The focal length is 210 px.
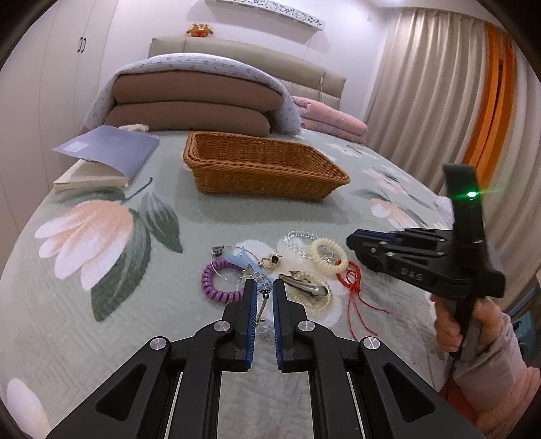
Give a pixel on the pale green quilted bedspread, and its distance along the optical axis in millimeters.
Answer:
(203, 220), 272 millimeters

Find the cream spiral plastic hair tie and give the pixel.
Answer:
(334,268)

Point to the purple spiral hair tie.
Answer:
[216, 291]

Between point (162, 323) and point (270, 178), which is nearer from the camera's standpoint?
point (162, 323)

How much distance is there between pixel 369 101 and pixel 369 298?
2704mm

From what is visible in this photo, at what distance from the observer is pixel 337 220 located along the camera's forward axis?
0.358 meters

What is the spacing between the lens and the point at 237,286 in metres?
0.200

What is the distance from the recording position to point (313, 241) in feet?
0.956

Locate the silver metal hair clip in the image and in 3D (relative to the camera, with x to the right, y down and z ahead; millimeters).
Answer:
(306,286), at (41, 57, 206)

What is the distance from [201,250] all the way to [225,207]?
0.099 m

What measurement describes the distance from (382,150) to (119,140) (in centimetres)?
235.9

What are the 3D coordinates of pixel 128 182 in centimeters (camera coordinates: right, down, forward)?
(-23.5, -8.3, 29.2)

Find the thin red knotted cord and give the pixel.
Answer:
(353, 286)

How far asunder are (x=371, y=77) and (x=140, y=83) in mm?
2654

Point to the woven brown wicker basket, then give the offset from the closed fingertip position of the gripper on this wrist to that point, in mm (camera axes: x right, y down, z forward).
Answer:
(270, 182), offset (7, -112, 197)

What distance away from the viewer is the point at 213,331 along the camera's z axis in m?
0.074

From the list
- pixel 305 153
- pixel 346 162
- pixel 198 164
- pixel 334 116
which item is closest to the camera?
pixel 198 164

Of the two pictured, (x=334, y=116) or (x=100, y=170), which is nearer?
(x=100, y=170)

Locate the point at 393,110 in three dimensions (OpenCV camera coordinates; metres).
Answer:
(1.378, -1.313, 1.675)

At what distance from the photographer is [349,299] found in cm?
21.9

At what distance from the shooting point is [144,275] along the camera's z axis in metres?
0.182

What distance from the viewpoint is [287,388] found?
0.432ft

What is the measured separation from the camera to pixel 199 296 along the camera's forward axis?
0.600 feet
